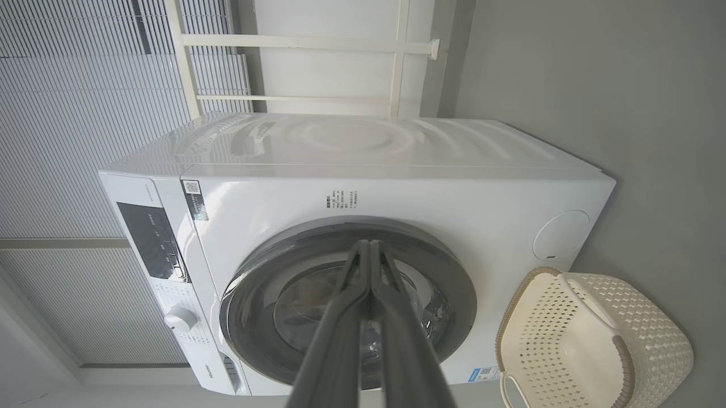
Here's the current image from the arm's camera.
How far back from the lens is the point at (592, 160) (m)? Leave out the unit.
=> 0.507
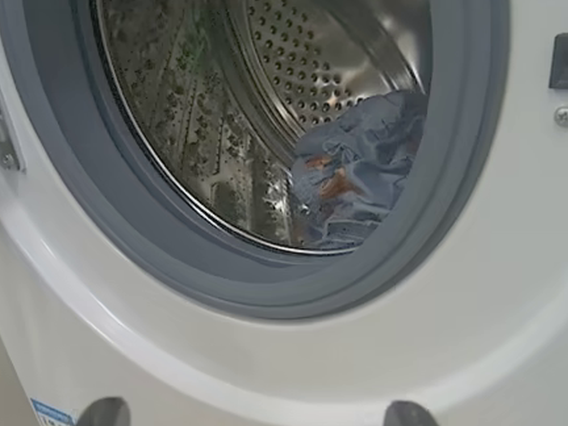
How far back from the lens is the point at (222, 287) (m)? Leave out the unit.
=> 0.445
